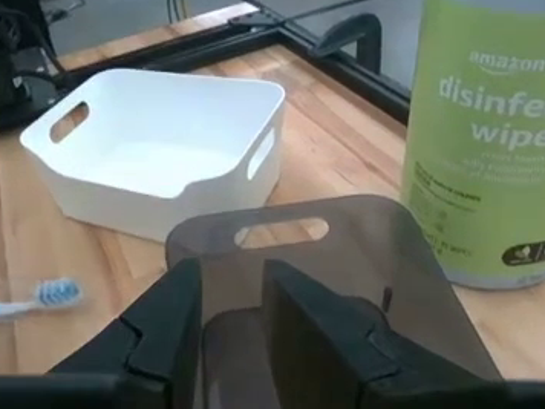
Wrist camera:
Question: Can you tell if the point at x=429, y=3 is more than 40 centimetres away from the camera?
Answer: Nope

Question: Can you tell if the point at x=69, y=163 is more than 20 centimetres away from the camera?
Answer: Yep

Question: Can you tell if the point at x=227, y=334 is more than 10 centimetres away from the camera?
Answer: Yep

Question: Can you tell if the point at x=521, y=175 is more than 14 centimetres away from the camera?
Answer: Yep

